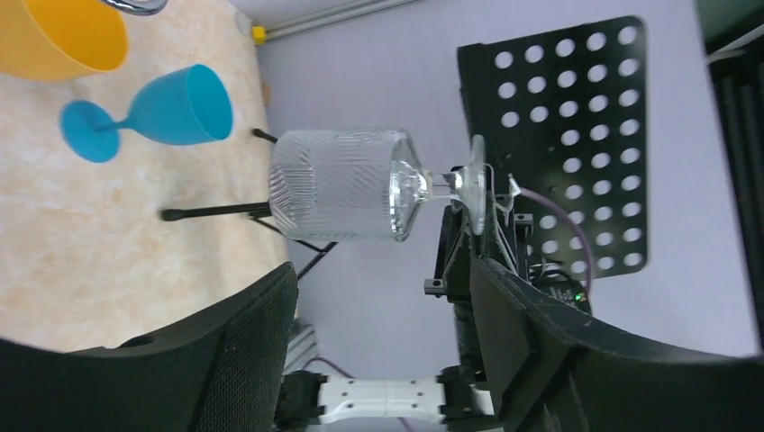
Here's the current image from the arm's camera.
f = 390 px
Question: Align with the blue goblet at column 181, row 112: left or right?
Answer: Looks like left.

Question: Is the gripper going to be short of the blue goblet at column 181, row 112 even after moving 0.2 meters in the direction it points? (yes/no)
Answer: Yes

